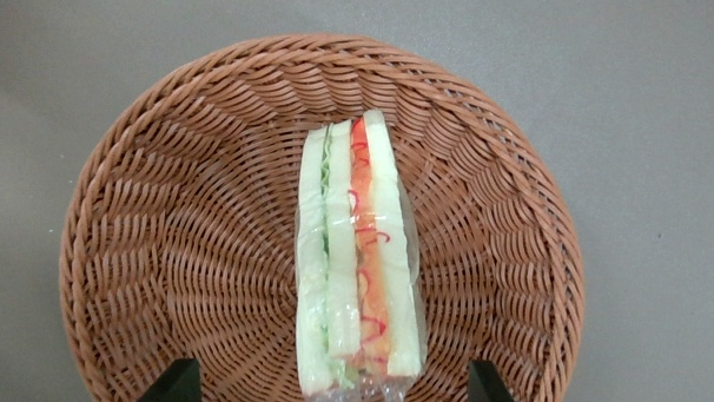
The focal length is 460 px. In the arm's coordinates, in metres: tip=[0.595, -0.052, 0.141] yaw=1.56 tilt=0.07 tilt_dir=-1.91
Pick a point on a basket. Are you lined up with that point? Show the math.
Basket: pixel (167, 237)
Going straight down, the gripper lands at: (341, 355)
Offset right in the picture ≈ -0.129 m
Offset up in the picture ≈ 0.024 m
Picture right, in the arm's axes = (cos(yaw), sin(yaw)) = (cos(1.56), sin(1.56)) = (0.011, 1.000)
Picture up, in the arm's axes = (-sin(yaw), cos(yaw)) = (-1.000, 0.011)
Move = offset right · picture right + offset up · picture up = -0.129 · (0.011, 1.000) + 0.024 · (-1.000, 0.011) = (-0.025, -0.129) m
Target = tip + move = (0.595, -0.052) + (-0.025, -0.129) = (0.570, -0.181) m
Length of the move = √((-0.025)² + (-0.129)²) = 0.131 m
Lined up (within 0.02 m)? 0.131 ≥ 0.02, so no
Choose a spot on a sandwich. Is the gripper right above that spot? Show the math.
Sandwich: pixel (355, 257)
Going straight down, the gripper lands at: (341, 355)
Offset right in the picture ≈ 0.003 m
Offset up in the picture ≈ 0.031 m
Picture right, in the arm's axes = (cos(yaw), sin(yaw)) = (cos(1.56), sin(1.56)) = (0.011, 1.000)
Picture up, in the arm's axes = (-sin(yaw), cos(yaw)) = (-1.000, 0.011)
Move = offset right · picture right + offset up · picture up = 0.003 · (0.011, 1.000) + 0.031 · (-1.000, 0.011) = (-0.031, 0.003) m
Target = tip + move = (0.595, -0.052) + (-0.031, 0.003) = (0.564, -0.049) m
Length of the move = √((-0.031)² + 0.003²) = 0.031 m
Lined up (within 0.02 m)? 0.031 ≥ 0.02, so no
